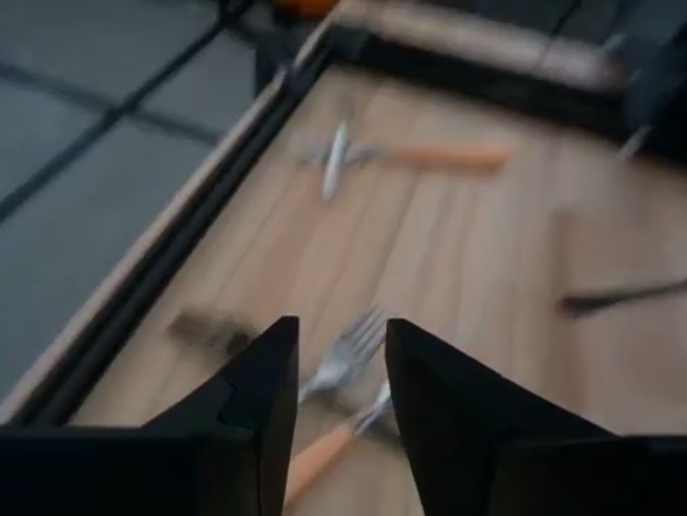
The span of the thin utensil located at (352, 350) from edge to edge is 2.3 cm.
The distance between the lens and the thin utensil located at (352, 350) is 29.3 cm.
